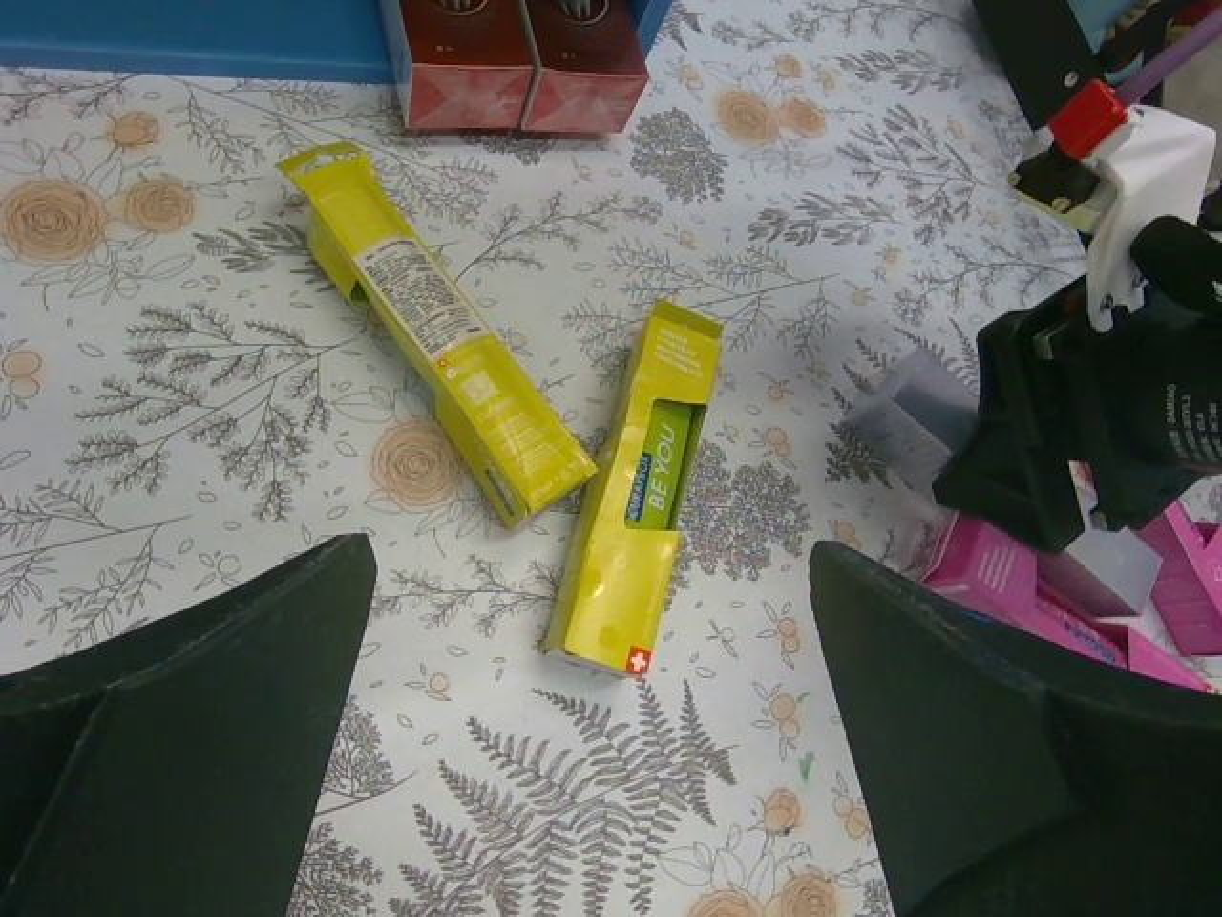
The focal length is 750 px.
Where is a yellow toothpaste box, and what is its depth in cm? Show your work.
Position in the image: (503, 425)
Edge pixels: (305, 151), (553, 499)
Apparent span = √((553 − 305)² + (499 − 151)²) = 427 px
Actual span ≈ 17.9 cm
Distance = focal length × actual span ÷ apparent span = 750 × 17.9 ÷ 427 = 31.4 cm
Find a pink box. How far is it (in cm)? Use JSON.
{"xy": [1190, 581], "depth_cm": 40.3}
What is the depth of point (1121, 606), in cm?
36.0
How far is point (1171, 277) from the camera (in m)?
0.250
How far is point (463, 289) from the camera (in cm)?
35.5
